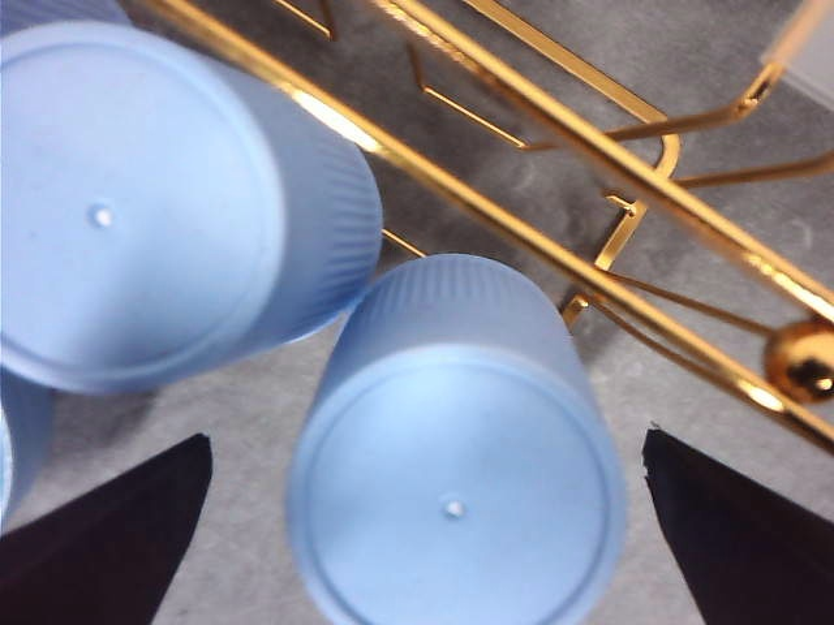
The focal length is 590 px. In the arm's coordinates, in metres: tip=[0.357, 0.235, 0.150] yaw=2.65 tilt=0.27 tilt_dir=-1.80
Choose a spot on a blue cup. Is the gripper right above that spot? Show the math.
Blue cup: pixel (456, 498)
Where the gripper would land: (432, 451)
Gap right in the picture ~ 0.006 m
Gap up in the picture ~ 0.002 m
Picture right, in the arm's axes = (cos(yaw), sin(yaw)) = (cos(2.65), sin(2.65)) = (-0.882, 0.472)
Picture up, in the arm's axes = (-sin(yaw), cos(yaw)) = (-0.472, -0.882)
Move = gap right * picture right + gap up * picture up = 0.006 * (-0.882, 0.472) + 0.002 * (-0.472, -0.882) = (-0.006, 0.001) m
New position = tip + move = (0.357, 0.235) + (-0.006, 0.001) = (0.351, 0.236) m
Distance to move = sqrt((-0.006)**2 + 0.001**2) = 0.006 m
Lined up (within 0.02 m)? 0.006 < 0.02, so yes
